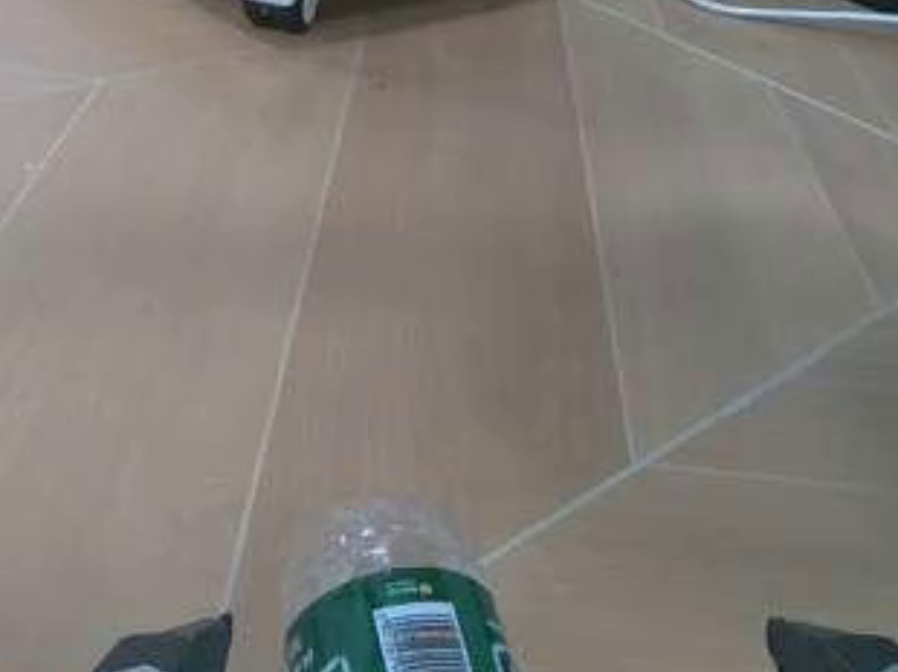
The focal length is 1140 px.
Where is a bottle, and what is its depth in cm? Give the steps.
Pixel: (398, 653)
Endpoints: (291, 619), (499, 619)
Size in the image = 499 − 291 = 208 px
True size ≈ 5.5 cm
Depth = focal length × true size ÷ size in the image = 1140 × 5.5 ÷ 208 = 30.1 cm
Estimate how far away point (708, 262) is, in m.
0.57
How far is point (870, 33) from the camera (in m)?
0.90
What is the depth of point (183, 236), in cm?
53.0
